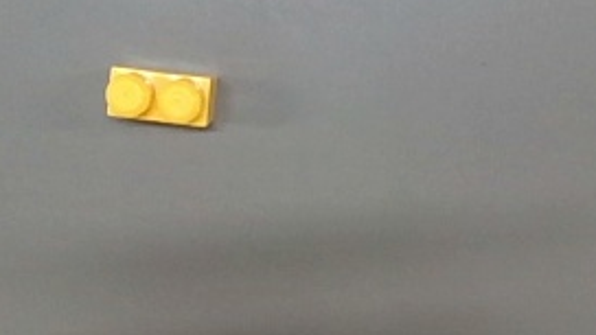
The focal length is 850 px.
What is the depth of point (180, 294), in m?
0.59
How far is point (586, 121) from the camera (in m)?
0.57
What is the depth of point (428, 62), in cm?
55.9
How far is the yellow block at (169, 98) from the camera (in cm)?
52.4
